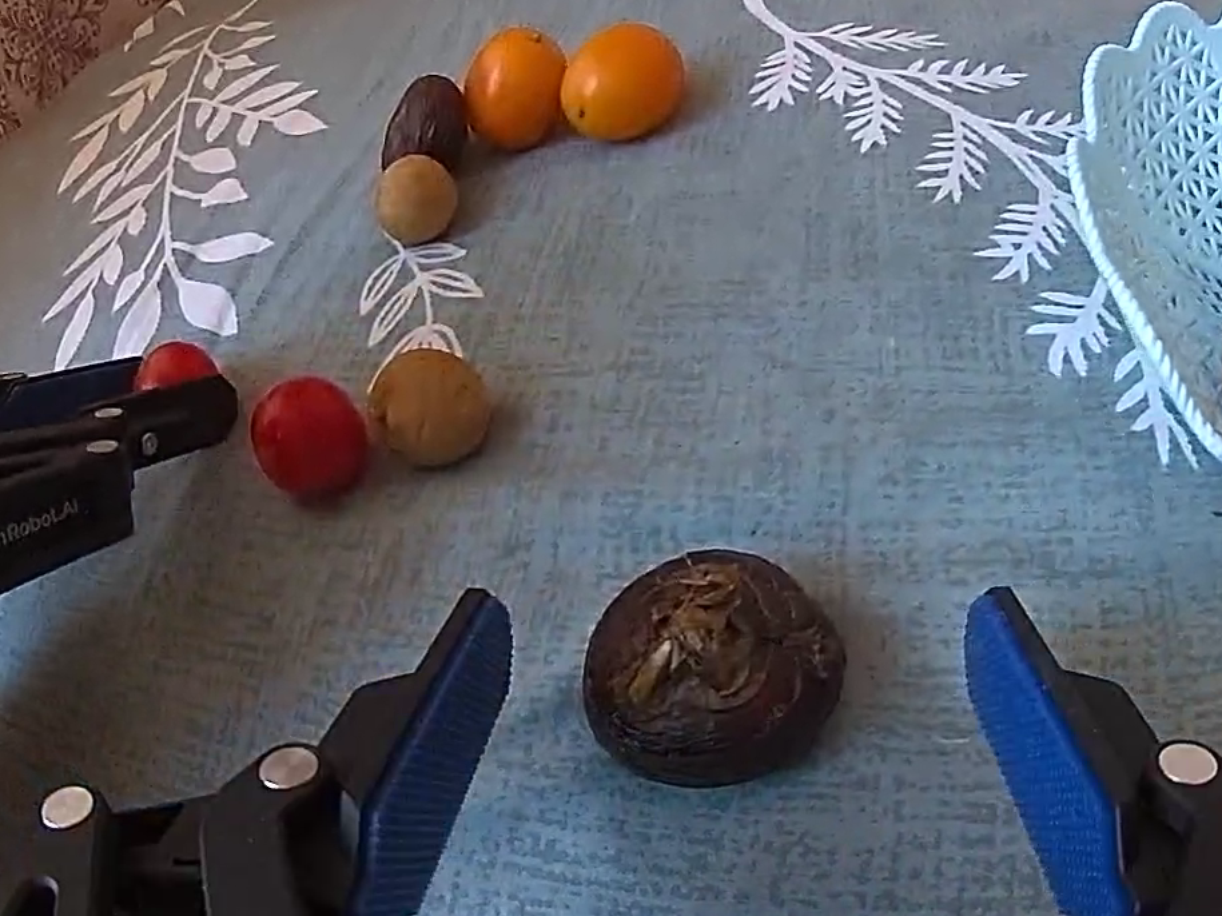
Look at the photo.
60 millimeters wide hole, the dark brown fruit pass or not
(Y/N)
Y
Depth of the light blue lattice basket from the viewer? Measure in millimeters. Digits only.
174
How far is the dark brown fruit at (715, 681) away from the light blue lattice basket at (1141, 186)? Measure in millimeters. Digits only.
148
